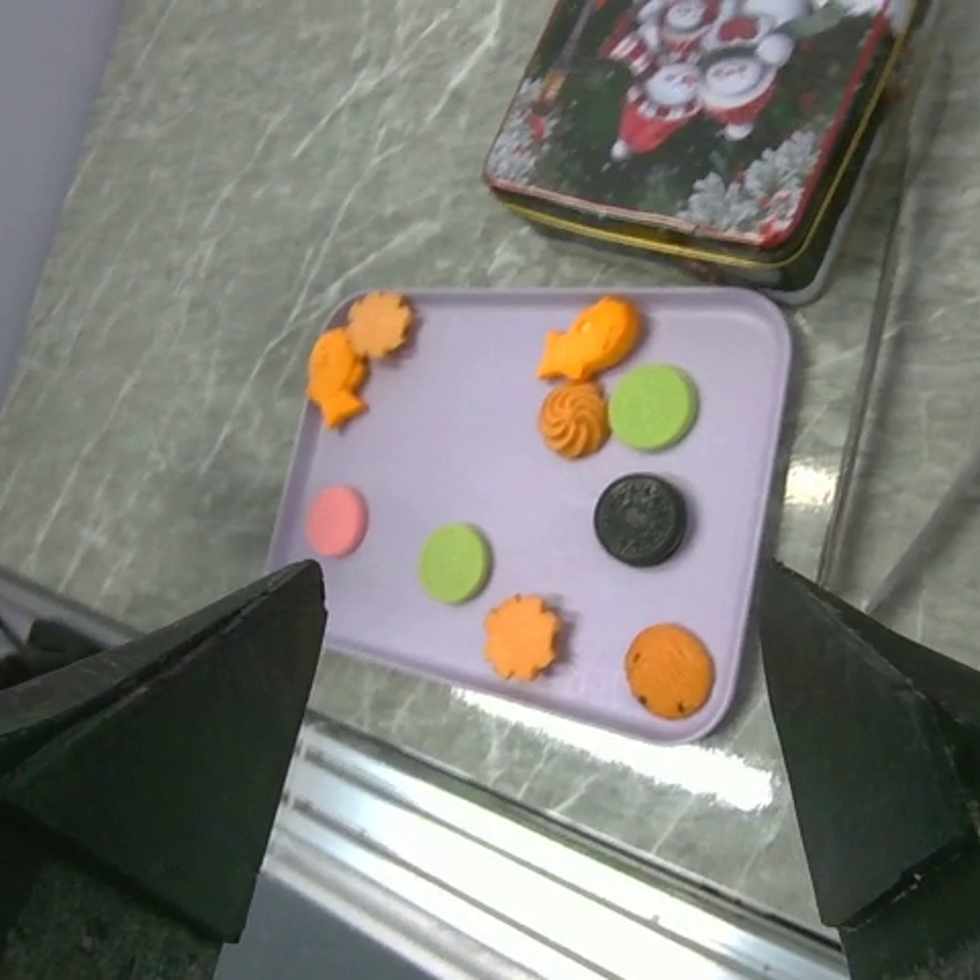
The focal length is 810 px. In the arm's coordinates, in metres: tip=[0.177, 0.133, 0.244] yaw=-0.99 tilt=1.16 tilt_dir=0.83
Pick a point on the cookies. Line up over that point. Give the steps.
Cookies: at (570, 419)
Going straight down, the gripper lands at: (823, 629)
Gap right in the picture ≈ -0.116 m
Gap up in the picture ≈ 0.109 m
Picture right, in the arm's axes = (cos(yaw), sin(yaw)) = (cos(-0.99), sin(-0.99)) = (0.549, -0.836)
Picture up, in the arm's axes = (-sin(yaw), cos(yaw)) = (0.836, 0.549)
Move = gap right · picture right + gap up · picture up = -0.116 · (0.549, -0.836) + 0.109 · (0.836, 0.549) = (0.027, 0.157) m
New position = tip + move = (0.177, 0.133) + (0.027, 0.157) = (0.204, 0.290) m
Distance to move = √(0.027² + 0.157²) = 0.159 m
Lined up already (within 0.02 m)? 0.159 ≥ 0.02, so no
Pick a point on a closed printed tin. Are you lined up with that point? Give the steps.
Closed printed tin: at (703, 105)
Going straight down, the gripper lands at: (823, 629)
Gap right in the picture ≈ -0.024 m
Gap up in the picture ≈ 0.228 m
Picture right, in the arm's axes = (cos(yaw), sin(yaw)) = (cos(-0.99), sin(-0.99)) = (0.549, -0.836)
Picture up, in the arm's axes = (-sin(yaw), cos(yaw)) = (0.836, 0.549)
Move = gap right · picture right + gap up · picture up = -0.024 · (0.549, -0.836) + 0.228 · (0.836, 0.549) = (0.177, 0.145) m
New position = tip + move = (0.177, 0.133) + (0.177, 0.145) = (0.354, 0.278) m
Distance to move = √(0.177² + 0.145²) = 0.229 m
Lined up (within 0.02 m)? 0.229 ≥ 0.02, so no
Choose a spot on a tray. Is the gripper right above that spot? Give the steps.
Tray: at (491, 470)
Going straight down, the gripper lands at: (823, 629)
Gap right in the picture ≈ -0.174 m
Gap up in the picture ≈ 0.090 m
Picture right, in the arm's axes = (cos(yaw), sin(yaw)) = (cos(-0.99), sin(-0.99)) = (0.549, -0.836)
Picture up, in the arm's axes = (-sin(yaw), cos(yaw)) = (0.836, 0.549)
Move = gap right · picture right + gap up · picture up = -0.174 · (0.549, -0.836) + 0.090 · (0.836, 0.549) = (-0.020, 0.195) m
New position = tip + move = (0.177, 0.133) + (-0.020, 0.195) = (0.157, 0.328) m
Distance to move = √((-0.020)² + 0.195²) = 0.196 m
Lined up (within 0.02 m)? 0.196 ≥ 0.02, so no
